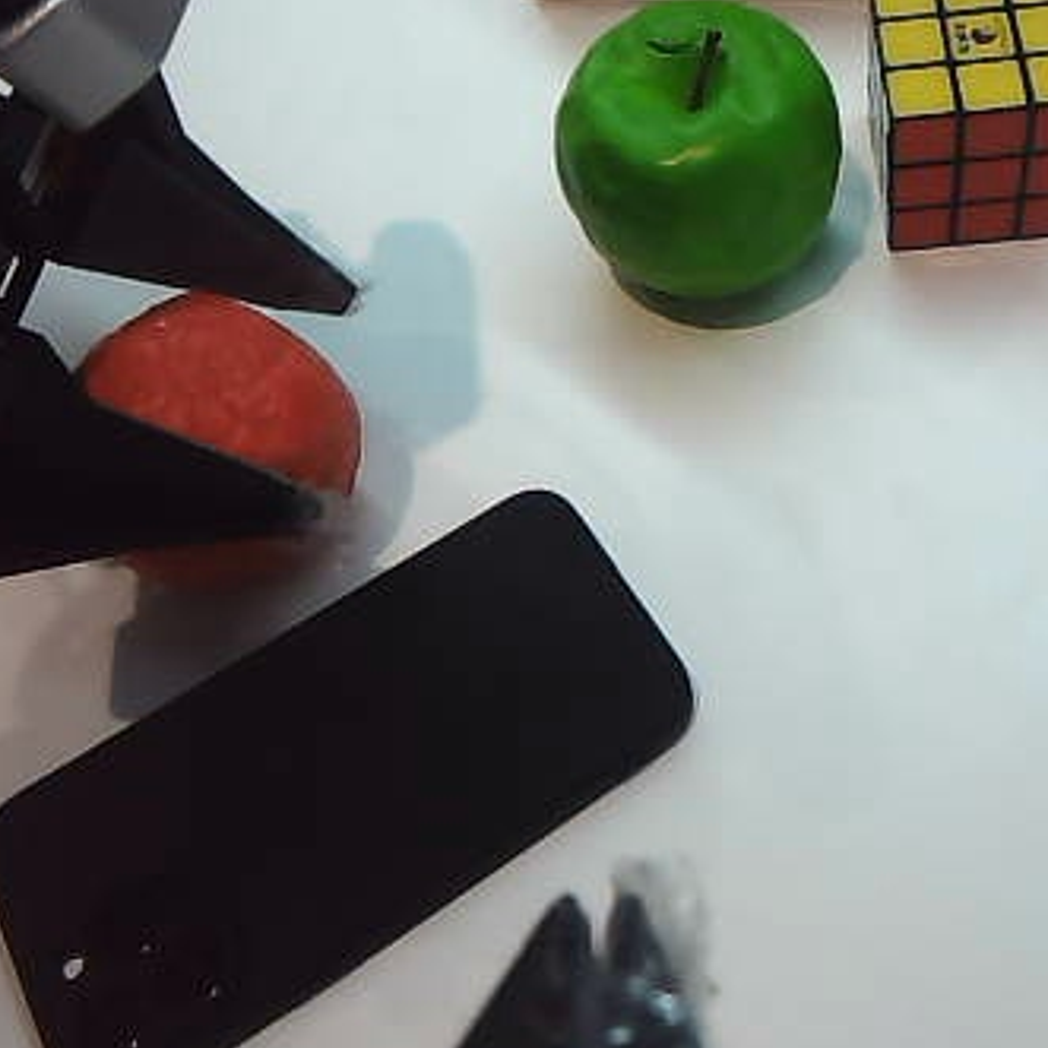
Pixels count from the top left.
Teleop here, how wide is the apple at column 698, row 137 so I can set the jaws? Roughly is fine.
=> approx. 8cm
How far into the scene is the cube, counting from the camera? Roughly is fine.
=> approx. 39cm
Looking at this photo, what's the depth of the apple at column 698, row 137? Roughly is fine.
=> approx. 37cm
